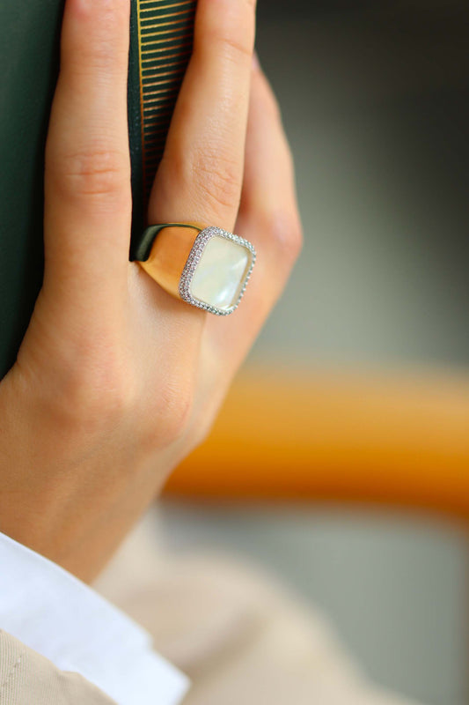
Set the gripper width for the crystal halo located at column 196, row 261: how wide is it? Answer in a sentence.
=> The real-world width of the crystal halo located at column 196, row 261 is close to 0.016 m.
Set the gripper width for the white gemstone located at column 221, row 272: how wide is it? Answer in a sentence.
=> The real-world width of the white gemstone located at column 221, row 272 is close to 0.013 m.
Can you estimate how long the gold ring located at column 198, row 263 is? Answer in a sentence.
=> The overall length of the gold ring located at column 198, row 263 works out to 0.022 m.
